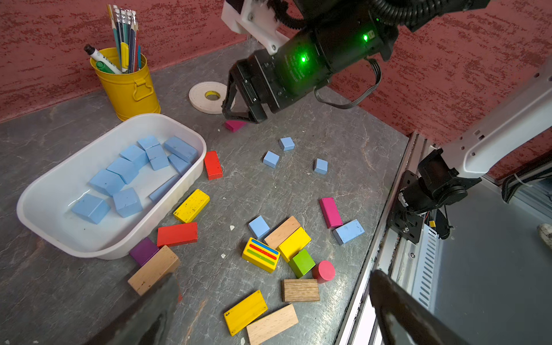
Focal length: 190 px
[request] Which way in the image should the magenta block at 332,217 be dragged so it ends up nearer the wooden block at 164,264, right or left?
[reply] left
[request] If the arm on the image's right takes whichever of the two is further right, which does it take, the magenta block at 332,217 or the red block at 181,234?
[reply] the magenta block
